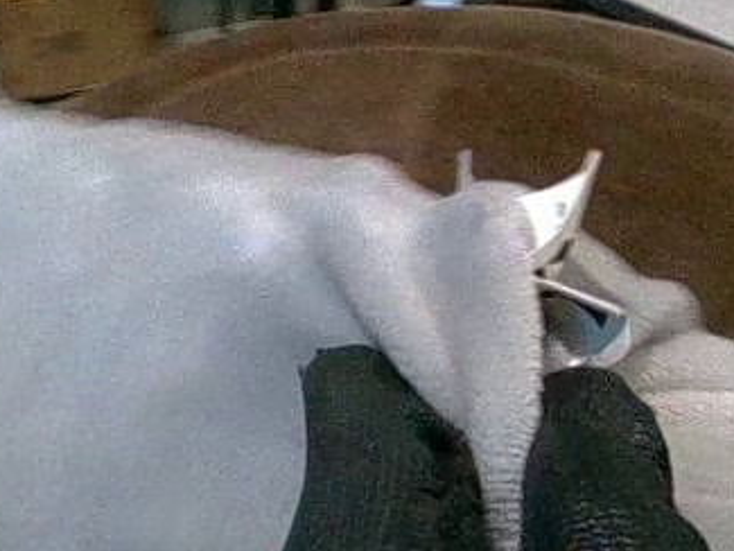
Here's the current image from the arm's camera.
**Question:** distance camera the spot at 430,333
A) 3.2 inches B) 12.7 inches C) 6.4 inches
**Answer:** A

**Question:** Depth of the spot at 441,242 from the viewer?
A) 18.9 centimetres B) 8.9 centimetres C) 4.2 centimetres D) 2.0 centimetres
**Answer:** B

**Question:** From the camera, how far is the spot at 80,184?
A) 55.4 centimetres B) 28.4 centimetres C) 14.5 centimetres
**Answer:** C

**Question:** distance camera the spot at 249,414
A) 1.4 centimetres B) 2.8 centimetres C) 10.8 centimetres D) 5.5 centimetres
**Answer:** C

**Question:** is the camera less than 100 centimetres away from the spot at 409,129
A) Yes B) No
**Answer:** A

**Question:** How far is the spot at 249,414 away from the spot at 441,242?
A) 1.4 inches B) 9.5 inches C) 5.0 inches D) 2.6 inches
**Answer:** A

